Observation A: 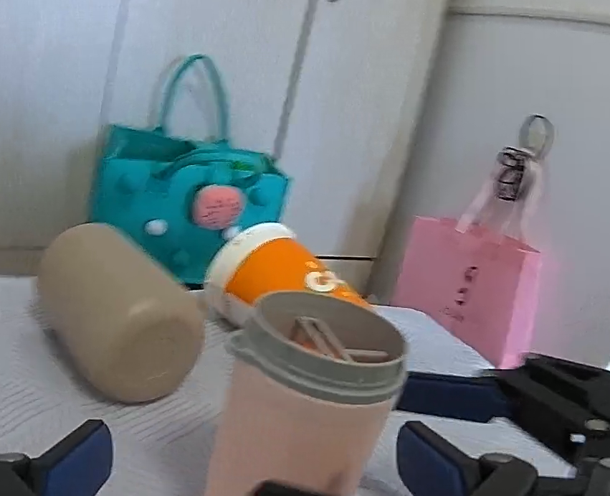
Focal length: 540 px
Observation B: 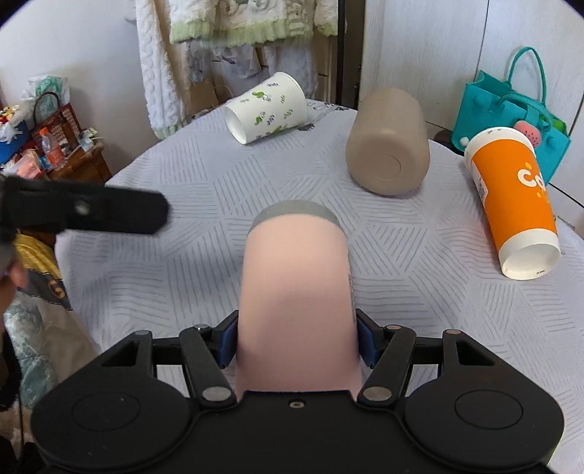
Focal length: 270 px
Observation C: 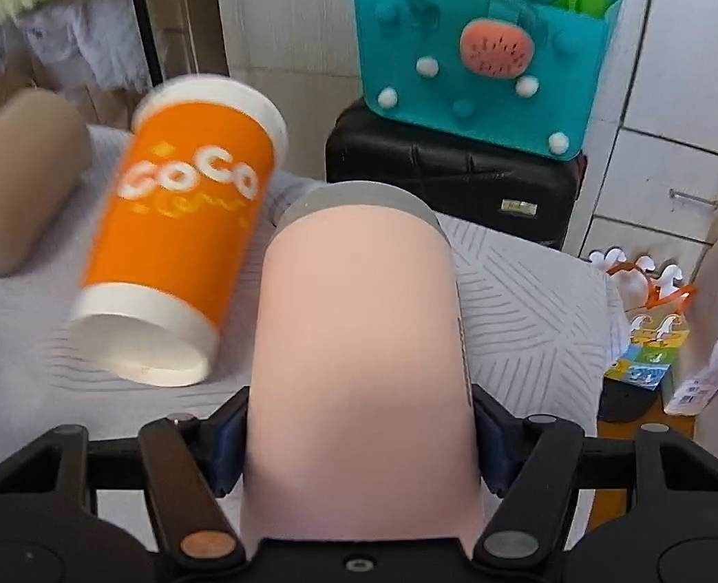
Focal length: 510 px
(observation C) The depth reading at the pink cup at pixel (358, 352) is 10.9 centimeters.
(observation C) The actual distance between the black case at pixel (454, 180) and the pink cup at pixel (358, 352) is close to 57.3 centimeters.
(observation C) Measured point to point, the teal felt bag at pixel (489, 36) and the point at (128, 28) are 72.2 centimeters apart.
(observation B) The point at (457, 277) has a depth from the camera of 18.1 centimeters.
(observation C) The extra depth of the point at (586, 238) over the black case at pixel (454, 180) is 23.7 centimeters.
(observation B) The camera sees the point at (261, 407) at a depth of 5.4 centimeters.
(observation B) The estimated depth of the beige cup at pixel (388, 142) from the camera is 18.8 centimeters.
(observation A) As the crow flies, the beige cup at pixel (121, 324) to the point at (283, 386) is 12.3 centimeters.
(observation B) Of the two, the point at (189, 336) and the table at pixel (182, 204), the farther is the table at pixel (182, 204).
